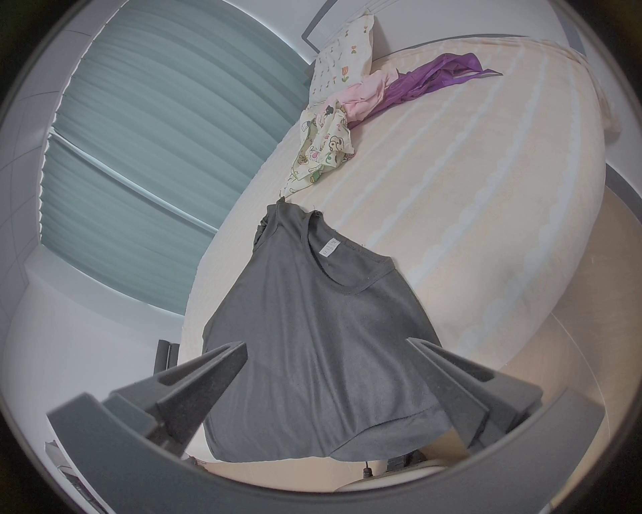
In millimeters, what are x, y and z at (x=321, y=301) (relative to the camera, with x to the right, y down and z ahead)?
(1, 57, 226)

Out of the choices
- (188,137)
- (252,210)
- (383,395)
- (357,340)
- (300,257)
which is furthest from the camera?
(188,137)

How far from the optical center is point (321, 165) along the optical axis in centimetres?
34.9

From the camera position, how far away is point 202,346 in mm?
481

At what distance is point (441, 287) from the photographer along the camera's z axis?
13.8 cm

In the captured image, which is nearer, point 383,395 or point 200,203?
point 383,395

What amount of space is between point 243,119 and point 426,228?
168.8 cm

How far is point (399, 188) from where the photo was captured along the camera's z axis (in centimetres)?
22.0

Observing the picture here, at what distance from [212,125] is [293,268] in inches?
63.31

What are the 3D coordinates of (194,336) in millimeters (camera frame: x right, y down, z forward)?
(-589, 367, 652)

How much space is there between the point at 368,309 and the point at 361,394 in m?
0.087

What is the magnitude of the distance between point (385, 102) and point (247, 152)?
1422 mm

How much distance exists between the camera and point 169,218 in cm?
133.8

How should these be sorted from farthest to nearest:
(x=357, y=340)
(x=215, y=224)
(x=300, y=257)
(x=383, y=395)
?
(x=215, y=224) → (x=300, y=257) → (x=357, y=340) → (x=383, y=395)

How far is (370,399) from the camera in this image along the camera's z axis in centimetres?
13.3

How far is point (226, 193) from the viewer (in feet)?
4.806

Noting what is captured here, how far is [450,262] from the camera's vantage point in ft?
0.460

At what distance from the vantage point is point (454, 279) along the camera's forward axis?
0.132 meters

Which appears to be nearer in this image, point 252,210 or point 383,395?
point 383,395

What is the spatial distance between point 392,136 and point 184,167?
1.704m

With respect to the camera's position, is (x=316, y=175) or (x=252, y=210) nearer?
(x=316, y=175)

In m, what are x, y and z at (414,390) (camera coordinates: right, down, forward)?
(0.081, 0.114, 0.116)

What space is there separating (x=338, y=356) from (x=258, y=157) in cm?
169.3
